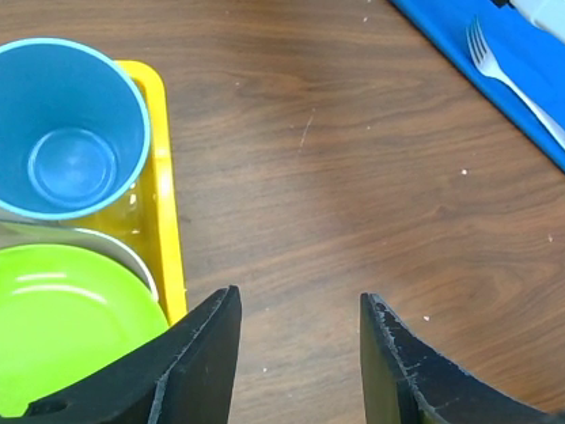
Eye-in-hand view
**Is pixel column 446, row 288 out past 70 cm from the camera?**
no

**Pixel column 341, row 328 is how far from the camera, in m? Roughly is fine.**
0.44 m

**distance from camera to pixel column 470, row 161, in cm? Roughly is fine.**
49 cm

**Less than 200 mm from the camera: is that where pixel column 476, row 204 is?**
no

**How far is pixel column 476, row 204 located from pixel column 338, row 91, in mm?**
168 mm

